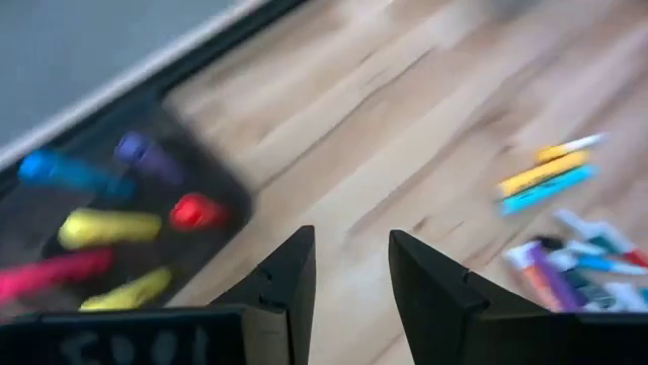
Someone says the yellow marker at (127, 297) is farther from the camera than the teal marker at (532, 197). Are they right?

No

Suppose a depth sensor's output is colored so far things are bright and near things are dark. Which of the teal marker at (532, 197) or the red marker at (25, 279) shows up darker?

The red marker

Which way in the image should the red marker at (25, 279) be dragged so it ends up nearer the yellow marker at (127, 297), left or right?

Right

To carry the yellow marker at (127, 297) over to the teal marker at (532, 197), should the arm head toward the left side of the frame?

No

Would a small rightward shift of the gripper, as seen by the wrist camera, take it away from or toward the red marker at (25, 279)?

Away from

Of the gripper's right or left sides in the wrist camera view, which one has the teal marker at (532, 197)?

Right

